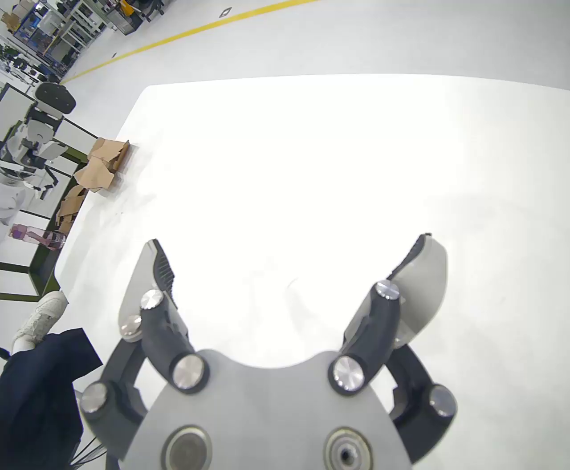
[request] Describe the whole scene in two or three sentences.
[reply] A grey two-fingered gripper with its jaws open is held above a large white table with nothing on it to grasp. Cardboard and a pinkish bottle are off the table's left side, and part of a person in dark trousers and a light shoe shows at the lower left. Behind the table is a pale floor with a yellow line, with workshop furniture and equipment in the upper left.
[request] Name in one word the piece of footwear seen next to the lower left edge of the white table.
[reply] Shoe
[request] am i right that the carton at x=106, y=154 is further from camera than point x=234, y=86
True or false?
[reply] True
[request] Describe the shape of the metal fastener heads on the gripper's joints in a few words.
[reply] Round, like flat discs
